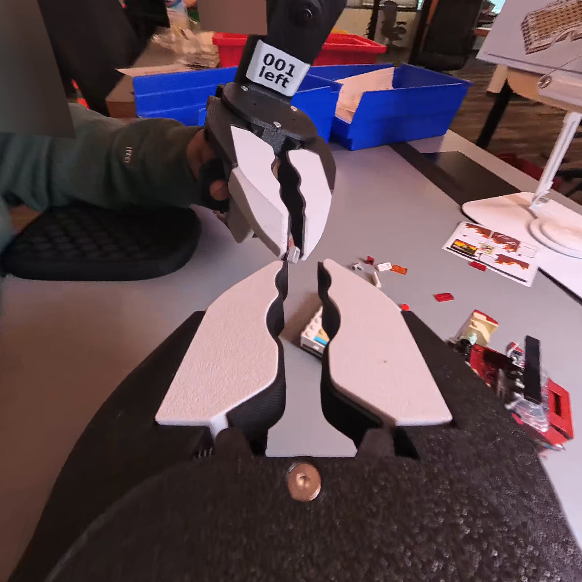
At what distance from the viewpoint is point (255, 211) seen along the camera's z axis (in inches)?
5.99

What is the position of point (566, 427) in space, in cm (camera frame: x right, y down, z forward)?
(16.6, 8.2, 16.6)

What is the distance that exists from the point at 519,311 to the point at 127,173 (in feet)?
1.40

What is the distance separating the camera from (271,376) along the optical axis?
0.07 metres

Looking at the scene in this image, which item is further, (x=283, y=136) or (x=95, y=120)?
(x=95, y=120)

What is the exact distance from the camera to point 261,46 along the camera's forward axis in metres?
0.18

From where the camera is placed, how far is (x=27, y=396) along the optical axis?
8.43 inches

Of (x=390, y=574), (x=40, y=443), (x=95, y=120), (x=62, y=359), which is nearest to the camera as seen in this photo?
(x=390, y=574)

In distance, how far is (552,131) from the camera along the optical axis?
300.7cm

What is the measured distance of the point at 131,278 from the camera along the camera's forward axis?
0.29 m

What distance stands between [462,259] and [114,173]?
40.1 cm

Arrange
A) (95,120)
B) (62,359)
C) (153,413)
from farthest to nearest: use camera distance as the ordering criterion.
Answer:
1. (95,120)
2. (62,359)
3. (153,413)

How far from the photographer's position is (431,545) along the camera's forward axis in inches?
1.68

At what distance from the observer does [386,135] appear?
0.55 meters

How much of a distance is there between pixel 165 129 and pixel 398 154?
1.426 ft

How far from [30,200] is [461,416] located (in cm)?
44.7

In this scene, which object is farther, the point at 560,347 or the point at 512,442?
the point at 560,347

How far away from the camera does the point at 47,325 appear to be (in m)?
0.26

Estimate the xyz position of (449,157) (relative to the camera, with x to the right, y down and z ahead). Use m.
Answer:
(0.312, -0.261, 0.534)

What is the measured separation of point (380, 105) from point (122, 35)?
107.5cm

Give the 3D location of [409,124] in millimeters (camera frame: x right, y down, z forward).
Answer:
(240, -336, 550)

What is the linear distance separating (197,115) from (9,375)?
517mm

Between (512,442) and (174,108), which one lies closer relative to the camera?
(512,442)
